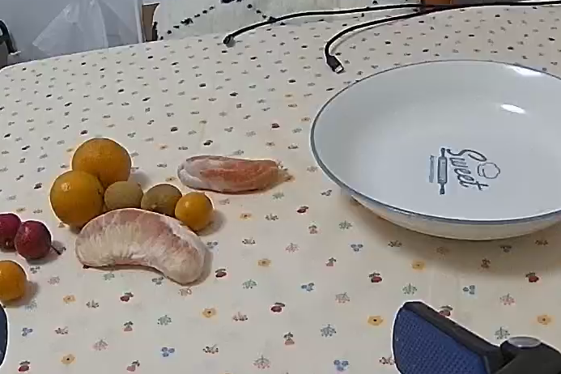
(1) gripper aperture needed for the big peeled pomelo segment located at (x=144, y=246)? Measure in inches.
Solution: 1.4 inches
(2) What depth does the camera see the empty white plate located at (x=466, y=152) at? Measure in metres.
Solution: 0.395 metres
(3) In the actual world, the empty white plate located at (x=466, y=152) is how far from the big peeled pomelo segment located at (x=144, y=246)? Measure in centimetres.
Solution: 23.0 centimetres
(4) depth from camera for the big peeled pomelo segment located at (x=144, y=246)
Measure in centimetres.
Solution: 36.6 centimetres
